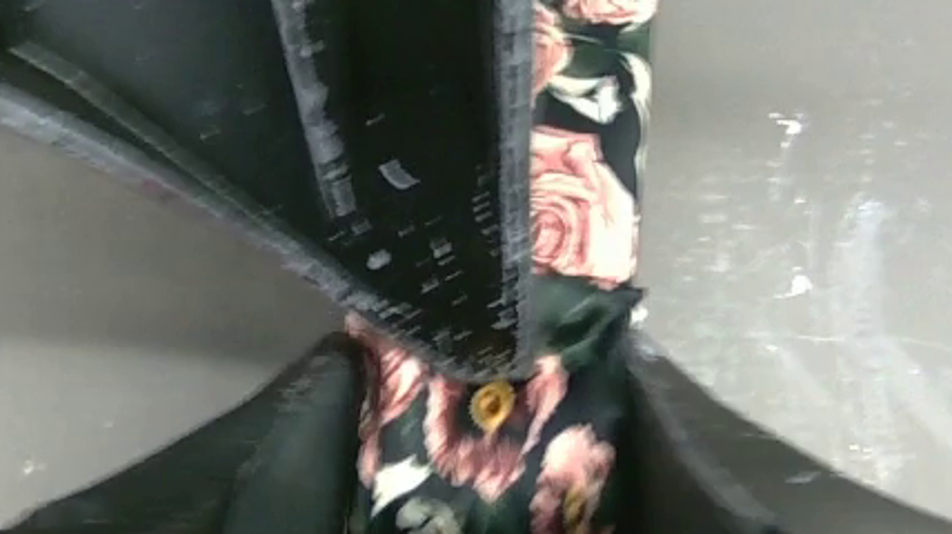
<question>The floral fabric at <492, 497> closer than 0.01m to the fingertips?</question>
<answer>no</answer>
